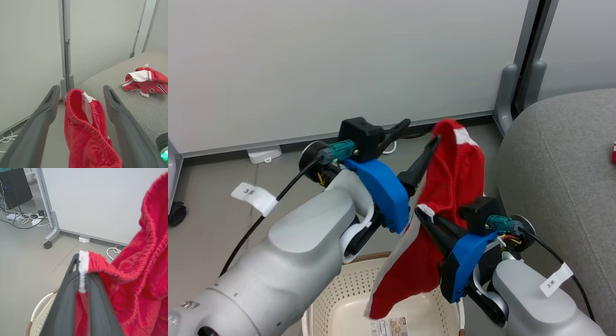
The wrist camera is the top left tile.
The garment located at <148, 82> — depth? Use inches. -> Approximately 18 inches
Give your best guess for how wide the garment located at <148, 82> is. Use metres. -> Approximately 0.14 metres
